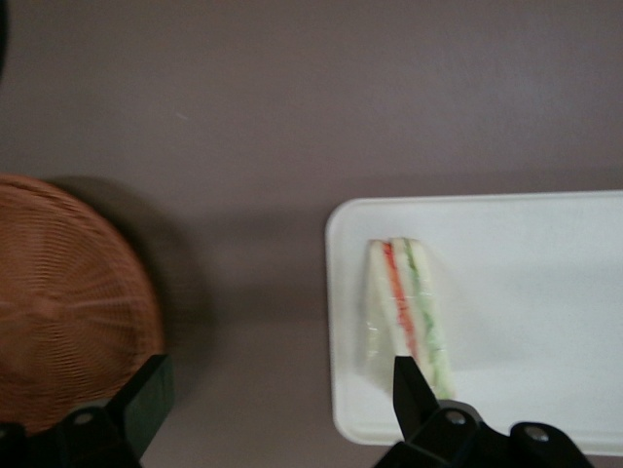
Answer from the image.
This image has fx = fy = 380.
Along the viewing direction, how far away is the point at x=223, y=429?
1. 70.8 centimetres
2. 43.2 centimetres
2
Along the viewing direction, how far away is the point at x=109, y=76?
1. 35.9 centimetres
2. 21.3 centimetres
1
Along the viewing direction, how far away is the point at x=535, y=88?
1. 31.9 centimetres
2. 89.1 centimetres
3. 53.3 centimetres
1
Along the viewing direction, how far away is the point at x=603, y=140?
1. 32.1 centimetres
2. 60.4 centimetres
1
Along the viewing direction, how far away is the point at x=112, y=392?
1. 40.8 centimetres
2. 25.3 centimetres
1
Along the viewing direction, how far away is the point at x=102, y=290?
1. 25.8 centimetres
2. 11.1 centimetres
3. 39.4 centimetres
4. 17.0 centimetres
3
